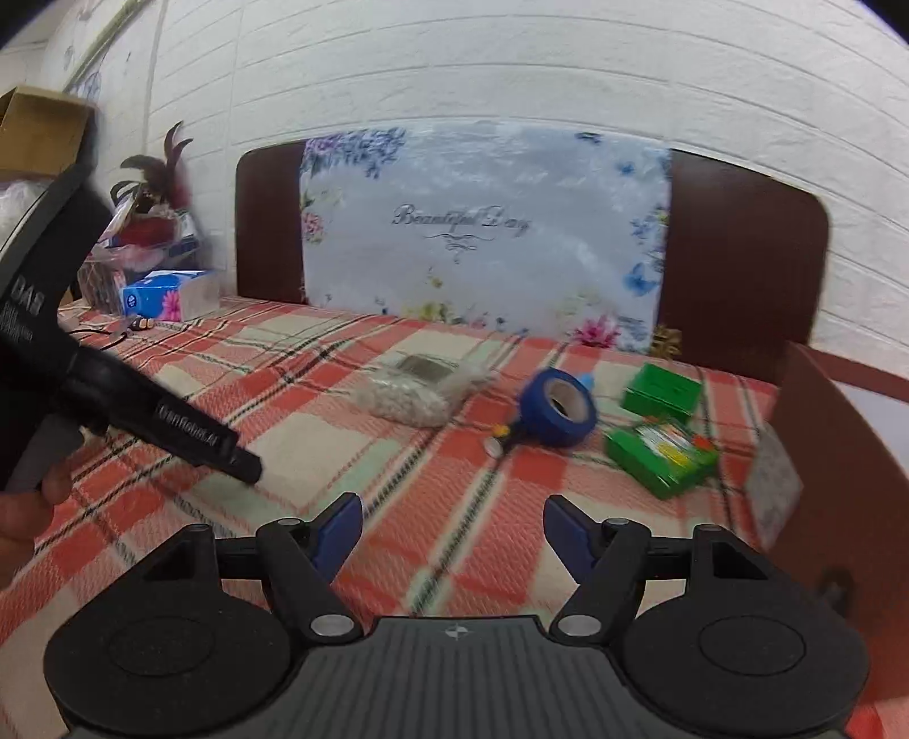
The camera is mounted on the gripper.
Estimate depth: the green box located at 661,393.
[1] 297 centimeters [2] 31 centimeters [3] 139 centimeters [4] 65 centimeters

2

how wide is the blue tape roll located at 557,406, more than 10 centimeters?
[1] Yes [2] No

2

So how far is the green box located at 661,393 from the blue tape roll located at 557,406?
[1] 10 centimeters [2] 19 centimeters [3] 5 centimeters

1

